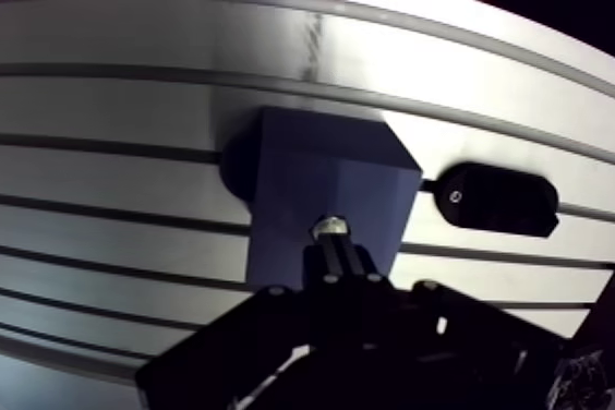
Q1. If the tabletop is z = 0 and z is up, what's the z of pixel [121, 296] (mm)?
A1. 0 mm.

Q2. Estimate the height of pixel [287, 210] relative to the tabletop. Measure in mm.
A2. 70 mm.

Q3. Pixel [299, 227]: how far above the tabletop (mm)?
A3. 70 mm.

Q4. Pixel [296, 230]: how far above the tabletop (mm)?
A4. 70 mm.

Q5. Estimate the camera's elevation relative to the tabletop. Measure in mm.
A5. 235 mm.

